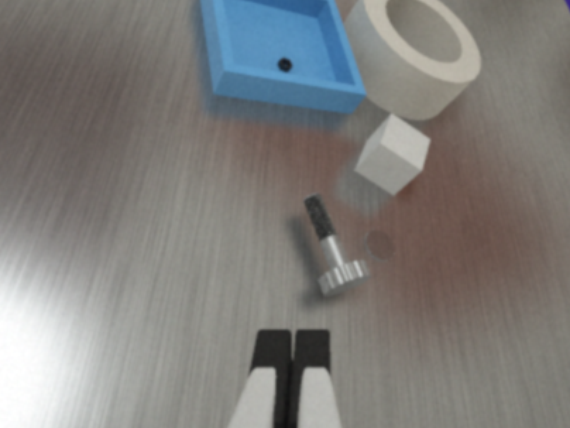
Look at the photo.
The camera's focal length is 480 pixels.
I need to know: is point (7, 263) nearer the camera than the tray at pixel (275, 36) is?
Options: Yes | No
Yes

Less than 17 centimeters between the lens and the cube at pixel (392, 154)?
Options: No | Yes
No

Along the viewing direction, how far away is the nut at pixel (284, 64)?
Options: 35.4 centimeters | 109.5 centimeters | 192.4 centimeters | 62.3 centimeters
35.4 centimeters

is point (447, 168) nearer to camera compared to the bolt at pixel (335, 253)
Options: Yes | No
No

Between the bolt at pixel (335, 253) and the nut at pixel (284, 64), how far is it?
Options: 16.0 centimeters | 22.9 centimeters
16.0 centimeters

